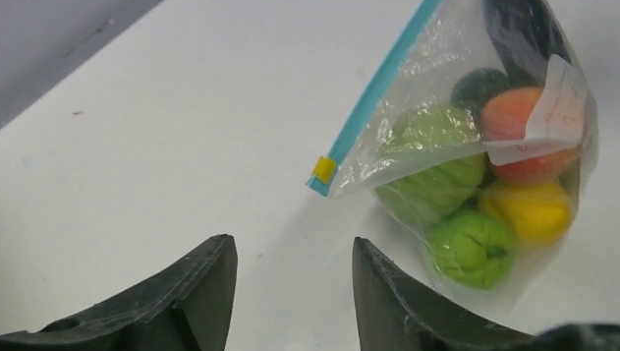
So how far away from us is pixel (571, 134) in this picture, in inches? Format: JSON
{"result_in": 12.1}
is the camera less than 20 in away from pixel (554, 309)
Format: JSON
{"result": true}
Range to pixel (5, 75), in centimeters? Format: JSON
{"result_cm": 56.0}
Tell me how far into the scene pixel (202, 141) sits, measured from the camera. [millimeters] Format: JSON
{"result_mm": 503}
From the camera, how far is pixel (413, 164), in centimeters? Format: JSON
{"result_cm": 28.0}
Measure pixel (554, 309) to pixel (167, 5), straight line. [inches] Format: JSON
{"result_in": 25.3}
